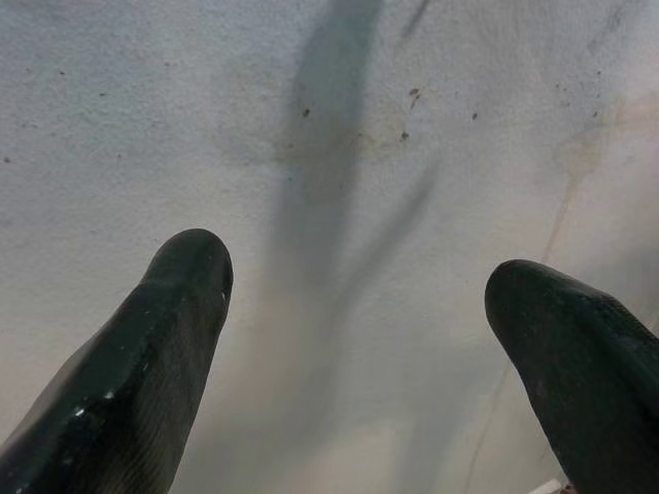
Q1. Ranking the point at (212, 109) and the wall near (340, 122) by distance from the camera, which comes out farther?
A1. wall near (340, 122)

Q2. Compute the depth of the point at (354, 40) in camera coordinates. Measure in centimeters. Just the number.
A2. 22

Q3. Determine the distance from the point at (212, 109) to the wall near (340, 122). Measure in centimeters. Just the number.
A3. 7

Q4. Is the point at (245, 338) nearer to the point the photo was taken from than the point at (184, 287)? True or false?
A4. false

Q5. Does the point at (486, 202) sit beyond the 66 cm mark from the camera? True or false?
A5. false

